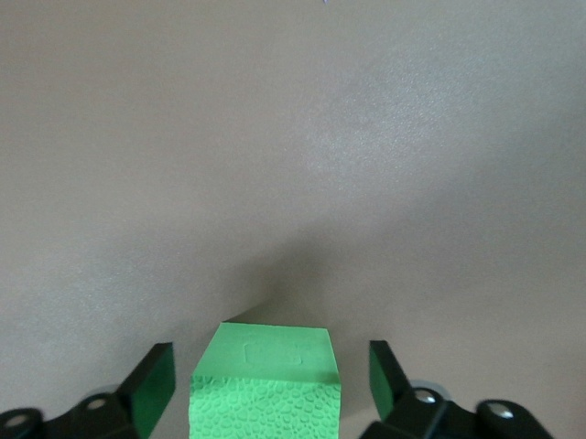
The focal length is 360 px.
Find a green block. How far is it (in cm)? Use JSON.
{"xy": [265, 381], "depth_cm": 13.7}
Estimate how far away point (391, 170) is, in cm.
19.4
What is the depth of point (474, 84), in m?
0.192
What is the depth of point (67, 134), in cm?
19.2
